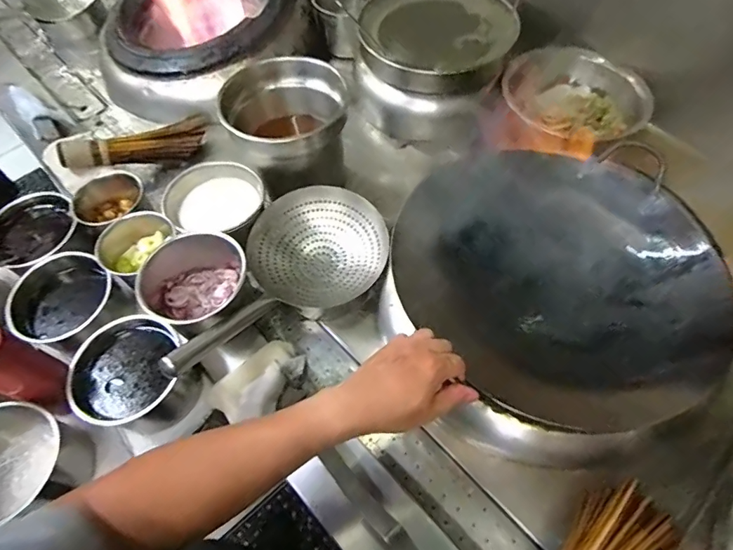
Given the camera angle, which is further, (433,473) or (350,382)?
(433,473)

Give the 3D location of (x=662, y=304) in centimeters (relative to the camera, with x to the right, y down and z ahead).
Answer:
(41.9, 4.1, 62.5)

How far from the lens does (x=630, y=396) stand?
520 millimetres

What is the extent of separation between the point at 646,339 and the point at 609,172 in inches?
11.16

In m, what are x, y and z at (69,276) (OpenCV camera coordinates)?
(-0.515, 0.003, 0.765)

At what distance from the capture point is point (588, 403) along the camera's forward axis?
518 millimetres

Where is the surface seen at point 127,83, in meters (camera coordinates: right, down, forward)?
(-0.571, -0.457, 1.056)

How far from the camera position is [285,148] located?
2.554 feet

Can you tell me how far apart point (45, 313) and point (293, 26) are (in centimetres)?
83.1

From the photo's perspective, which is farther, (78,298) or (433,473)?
(78,298)

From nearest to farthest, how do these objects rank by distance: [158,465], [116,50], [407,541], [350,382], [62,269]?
[158,465] → [350,382] → [407,541] → [62,269] → [116,50]

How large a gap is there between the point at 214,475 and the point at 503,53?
36.48 inches

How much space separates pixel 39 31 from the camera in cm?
131.9

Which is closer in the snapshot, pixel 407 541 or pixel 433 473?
pixel 407 541

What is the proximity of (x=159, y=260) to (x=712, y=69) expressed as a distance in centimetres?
114.2

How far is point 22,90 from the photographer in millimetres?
1042

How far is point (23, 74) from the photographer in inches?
41.66

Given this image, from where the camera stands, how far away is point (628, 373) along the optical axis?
0.55 m

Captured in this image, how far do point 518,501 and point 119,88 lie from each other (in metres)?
1.20

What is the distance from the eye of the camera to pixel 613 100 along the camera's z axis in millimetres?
984

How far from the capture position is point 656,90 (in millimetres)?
974

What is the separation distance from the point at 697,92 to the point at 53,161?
53.87 inches

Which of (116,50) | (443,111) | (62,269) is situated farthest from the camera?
(116,50)
